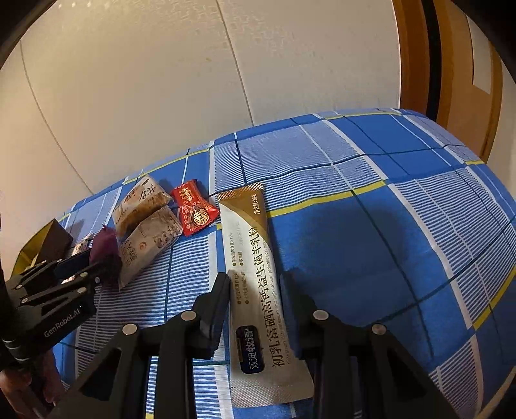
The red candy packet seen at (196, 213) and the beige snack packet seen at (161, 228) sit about 3.8 centimeters from each other.
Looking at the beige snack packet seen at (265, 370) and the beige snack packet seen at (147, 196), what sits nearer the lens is the beige snack packet seen at (265, 370).
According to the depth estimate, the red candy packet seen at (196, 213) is 17.4 centimeters from the camera.
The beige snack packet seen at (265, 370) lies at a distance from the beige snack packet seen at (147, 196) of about 20.2 centimeters.
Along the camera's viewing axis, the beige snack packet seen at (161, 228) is 17.3 centimeters out.
